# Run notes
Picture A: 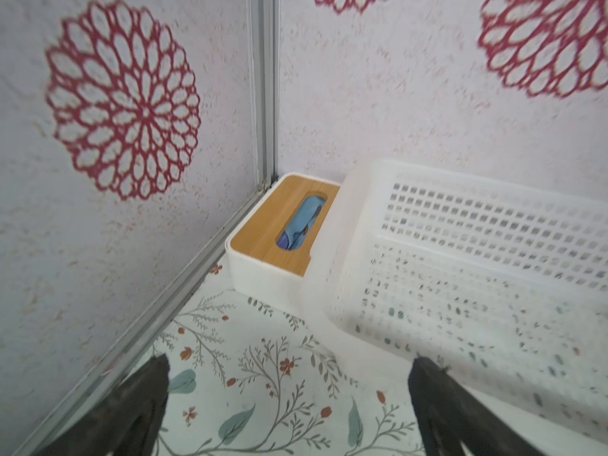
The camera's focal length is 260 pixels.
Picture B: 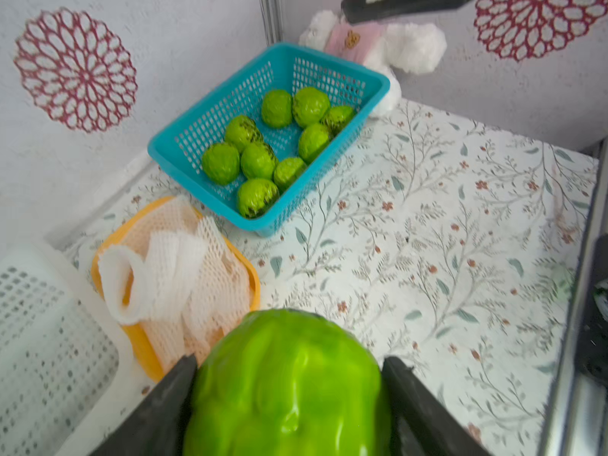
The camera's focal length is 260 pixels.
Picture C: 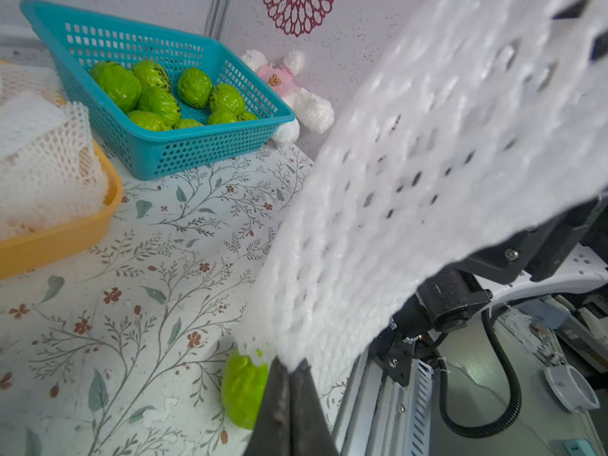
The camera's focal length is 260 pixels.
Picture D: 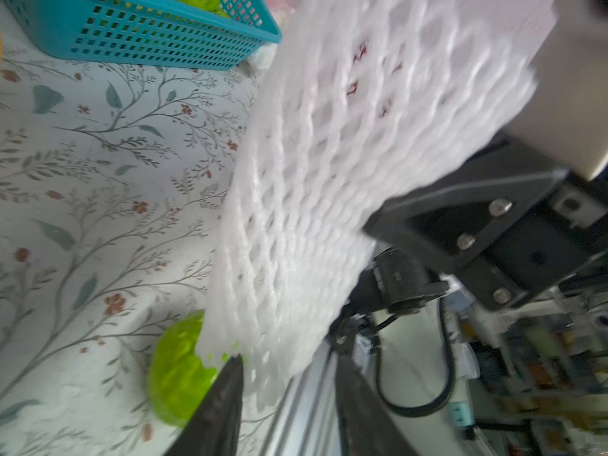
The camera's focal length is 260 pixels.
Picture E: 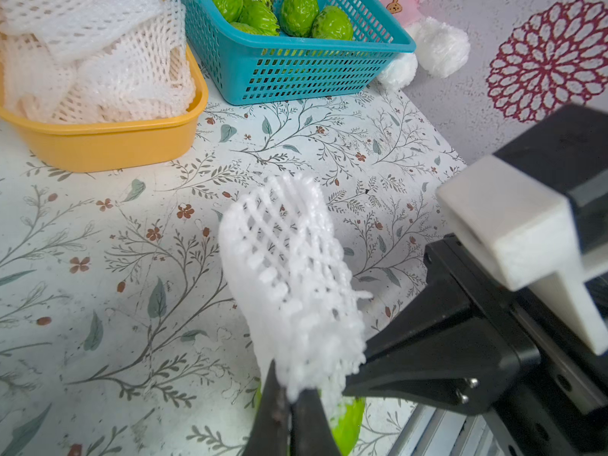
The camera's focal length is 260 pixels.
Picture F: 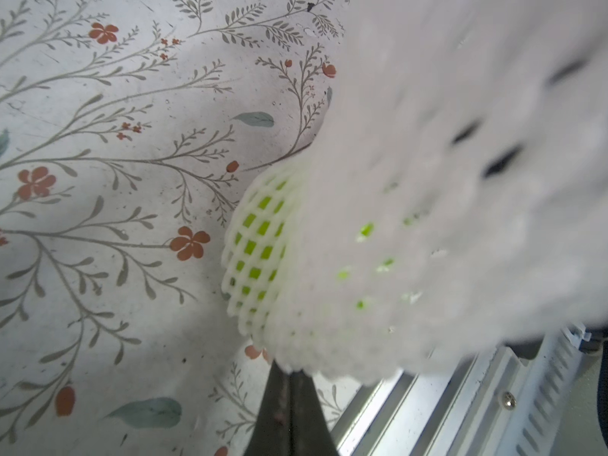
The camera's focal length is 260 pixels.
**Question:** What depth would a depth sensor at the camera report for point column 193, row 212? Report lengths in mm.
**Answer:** 134 millimeters

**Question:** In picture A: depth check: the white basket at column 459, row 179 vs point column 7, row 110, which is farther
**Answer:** the white basket at column 459, row 179

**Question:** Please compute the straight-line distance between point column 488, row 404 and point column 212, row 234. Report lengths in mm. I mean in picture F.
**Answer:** 200 millimeters

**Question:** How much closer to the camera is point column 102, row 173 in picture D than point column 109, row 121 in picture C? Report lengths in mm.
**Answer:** 70 millimeters

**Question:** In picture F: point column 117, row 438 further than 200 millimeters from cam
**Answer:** no

